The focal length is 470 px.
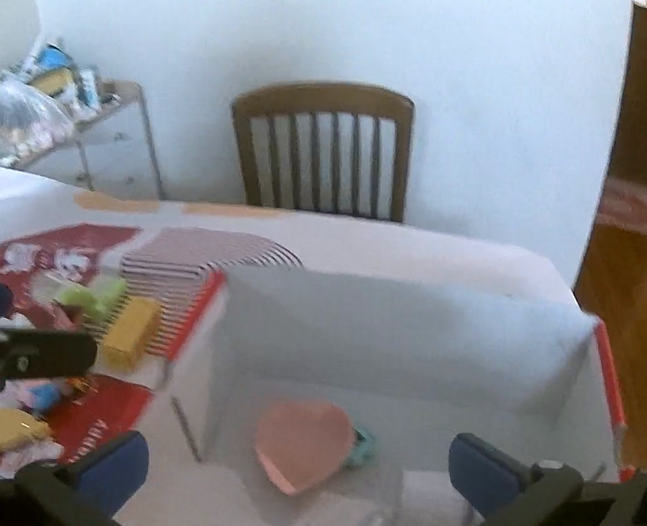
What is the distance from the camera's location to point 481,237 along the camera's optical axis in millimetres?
1280

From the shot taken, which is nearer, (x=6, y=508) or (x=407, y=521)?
(x=6, y=508)

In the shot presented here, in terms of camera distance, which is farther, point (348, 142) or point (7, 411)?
point (348, 142)

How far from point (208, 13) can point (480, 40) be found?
678mm

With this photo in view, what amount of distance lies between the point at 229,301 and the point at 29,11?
138.1cm

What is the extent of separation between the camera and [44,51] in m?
1.098

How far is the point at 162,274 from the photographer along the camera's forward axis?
19.84 inches

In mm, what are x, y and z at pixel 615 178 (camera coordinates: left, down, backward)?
(-1756, -567, -2440)

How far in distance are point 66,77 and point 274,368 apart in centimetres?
110.1

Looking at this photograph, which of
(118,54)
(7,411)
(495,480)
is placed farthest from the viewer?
(118,54)

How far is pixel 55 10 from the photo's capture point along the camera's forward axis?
44.69 inches

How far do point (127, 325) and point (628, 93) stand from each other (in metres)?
2.802

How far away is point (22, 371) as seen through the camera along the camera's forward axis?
0.419 feet

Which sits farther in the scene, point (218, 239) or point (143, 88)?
point (143, 88)

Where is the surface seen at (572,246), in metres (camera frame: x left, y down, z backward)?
(-0.709, -0.067, -1.221)

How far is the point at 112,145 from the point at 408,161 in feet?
2.531

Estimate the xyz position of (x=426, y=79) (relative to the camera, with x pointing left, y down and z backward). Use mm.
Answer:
(-252, -452, -1079)

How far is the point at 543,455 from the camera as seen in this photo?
0.311 m

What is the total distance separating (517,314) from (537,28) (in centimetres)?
94.3

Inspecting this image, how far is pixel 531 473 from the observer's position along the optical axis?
83 millimetres

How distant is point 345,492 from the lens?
0.298 m

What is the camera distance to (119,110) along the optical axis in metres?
1.157

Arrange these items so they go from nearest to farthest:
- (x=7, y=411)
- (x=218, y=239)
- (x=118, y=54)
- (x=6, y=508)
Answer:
1. (x=6, y=508)
2. (x=7, y=411)
3. (x=218, y=239)
4. (x=118, y=54)
